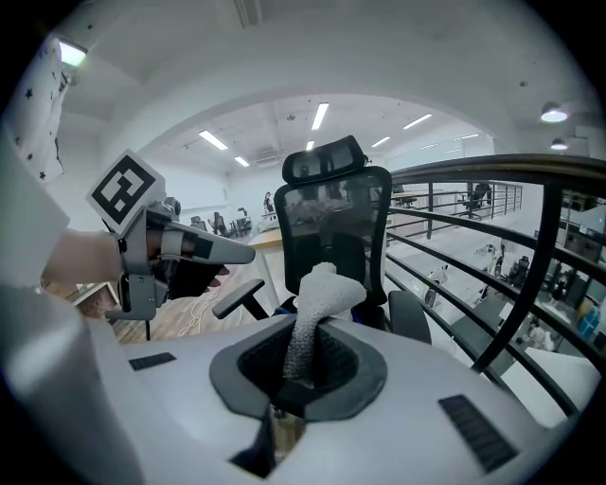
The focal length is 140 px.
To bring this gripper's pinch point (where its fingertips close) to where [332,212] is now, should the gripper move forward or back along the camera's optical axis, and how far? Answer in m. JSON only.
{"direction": "forward", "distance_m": 0.459}

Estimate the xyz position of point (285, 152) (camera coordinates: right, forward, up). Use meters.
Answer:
(-0.781, 5.054, 3.662)

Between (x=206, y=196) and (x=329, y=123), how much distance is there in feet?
14.915

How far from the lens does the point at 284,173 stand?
1.983ft

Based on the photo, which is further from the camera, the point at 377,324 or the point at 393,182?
the point at 393,182

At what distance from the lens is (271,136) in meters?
3.901

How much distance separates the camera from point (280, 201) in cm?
67.5

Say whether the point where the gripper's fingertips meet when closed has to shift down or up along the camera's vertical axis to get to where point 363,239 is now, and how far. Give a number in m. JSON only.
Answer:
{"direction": "up", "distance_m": 0.073}

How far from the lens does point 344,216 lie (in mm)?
545

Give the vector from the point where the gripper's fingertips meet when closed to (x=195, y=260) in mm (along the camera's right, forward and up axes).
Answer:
(-103, 15, 37)

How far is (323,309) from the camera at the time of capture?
0.321 ft

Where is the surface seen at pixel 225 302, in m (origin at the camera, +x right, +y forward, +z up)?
(-0.287, 0.457, -0.211)

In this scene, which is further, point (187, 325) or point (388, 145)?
point (388, 145)

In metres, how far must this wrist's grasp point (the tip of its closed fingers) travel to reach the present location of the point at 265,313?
0.602

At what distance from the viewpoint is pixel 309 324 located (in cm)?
9.2

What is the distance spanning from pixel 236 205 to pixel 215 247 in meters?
6.371

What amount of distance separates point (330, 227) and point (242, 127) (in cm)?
432.7

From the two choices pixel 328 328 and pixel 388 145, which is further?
pixel 388 145

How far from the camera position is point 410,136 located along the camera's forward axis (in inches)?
143.57

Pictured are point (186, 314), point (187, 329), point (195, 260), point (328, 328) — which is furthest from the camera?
point (186, 314)

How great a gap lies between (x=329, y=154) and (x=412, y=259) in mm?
1696

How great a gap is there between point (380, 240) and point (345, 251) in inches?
5.55

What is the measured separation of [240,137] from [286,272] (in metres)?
4.724

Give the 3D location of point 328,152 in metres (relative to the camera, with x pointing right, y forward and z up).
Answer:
(0.097, 0.538, 0.390)

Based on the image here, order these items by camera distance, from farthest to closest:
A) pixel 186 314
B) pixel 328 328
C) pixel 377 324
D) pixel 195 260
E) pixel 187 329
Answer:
pixel 186 314, pixel 187 329, pixel 377 324, pixel 195 260, pixel 328 328

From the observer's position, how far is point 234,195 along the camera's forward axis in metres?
5.503

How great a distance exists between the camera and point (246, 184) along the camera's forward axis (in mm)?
5434
